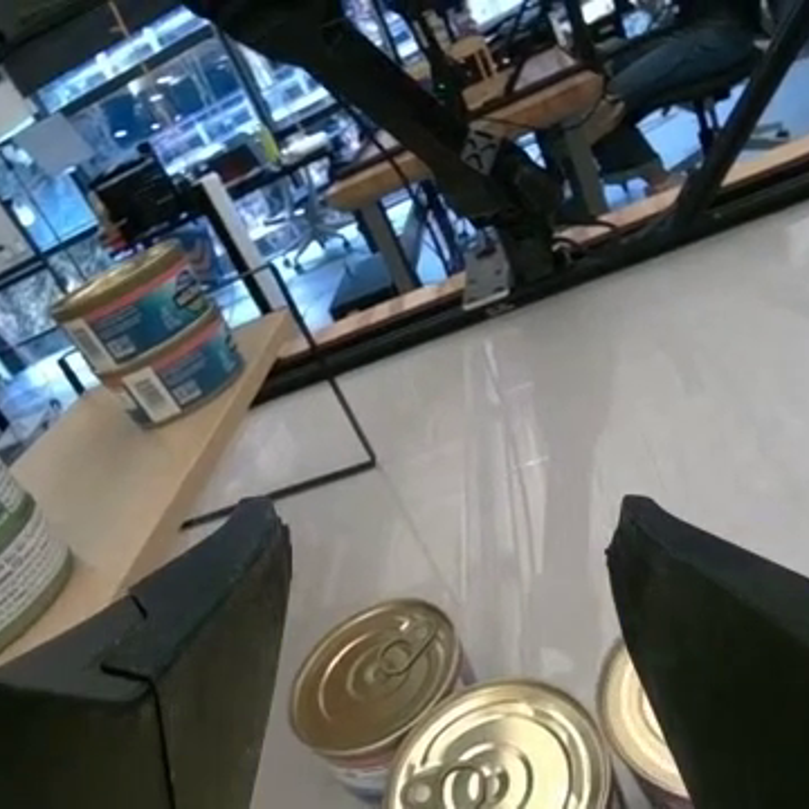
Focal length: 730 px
[request] What does the blue-labelled tin located at <135, 306> measure across? [cm] Answer in a sentence.
[reply] That'd be about 4.9 cm.
[request] I'd like the real length of the blue-labelled tin located at <135, 306>, please. [cm] Tell me briefly.
[reply] Probably 7.5 cm.
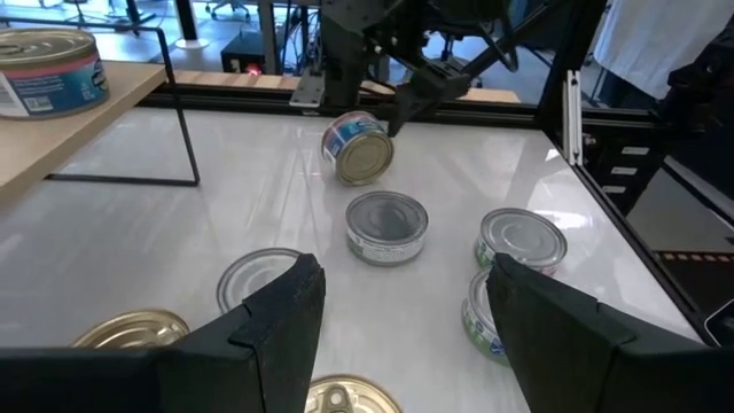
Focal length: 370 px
[request] What does the silver-lidded tin located at <385, 216> measure across? [cm] Answer in a sentence.
[reply] That'd be about 7.9 cm.
